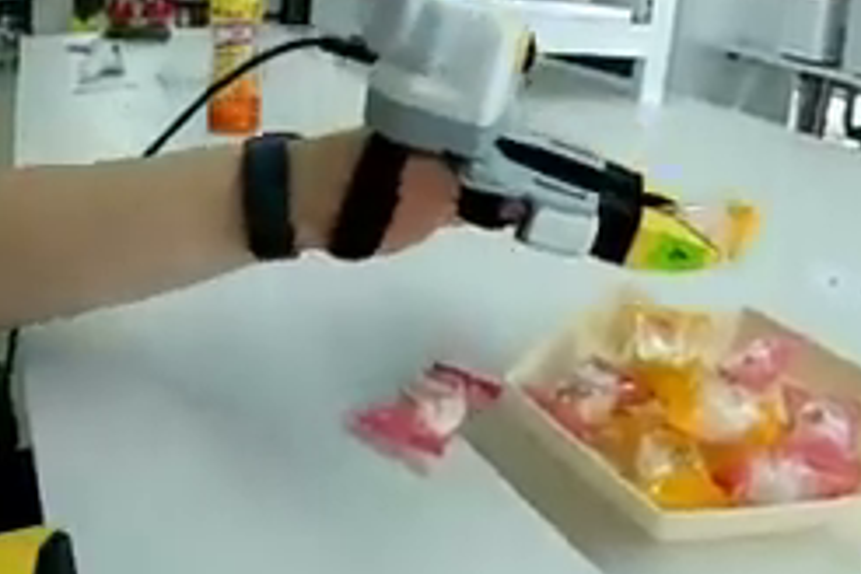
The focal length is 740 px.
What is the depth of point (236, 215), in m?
0.370
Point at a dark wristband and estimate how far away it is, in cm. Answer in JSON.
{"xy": [271, 236], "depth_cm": 36.8}
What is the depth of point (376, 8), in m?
0.320
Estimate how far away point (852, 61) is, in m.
2.353
